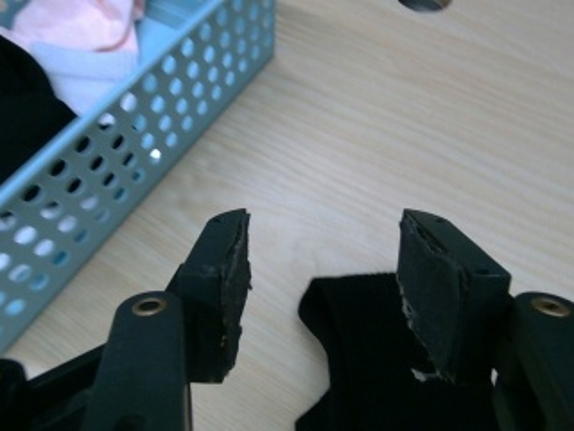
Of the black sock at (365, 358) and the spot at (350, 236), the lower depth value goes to the black sock at (365, 358).
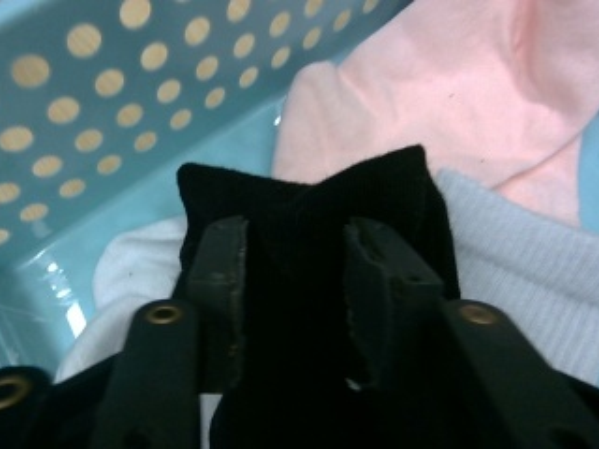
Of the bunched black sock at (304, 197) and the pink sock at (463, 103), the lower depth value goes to the bunched black sock.
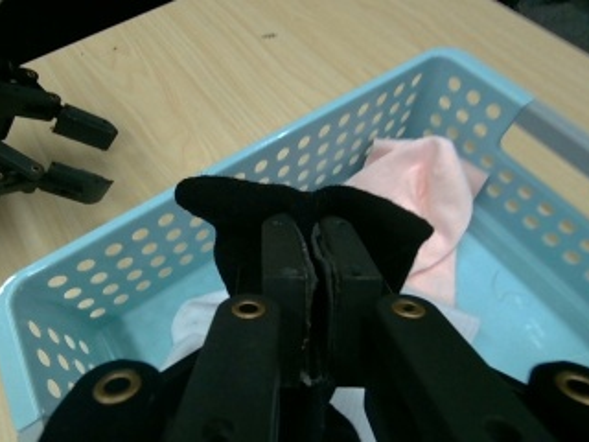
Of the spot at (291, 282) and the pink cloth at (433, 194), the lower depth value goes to the spot at (291, 282).
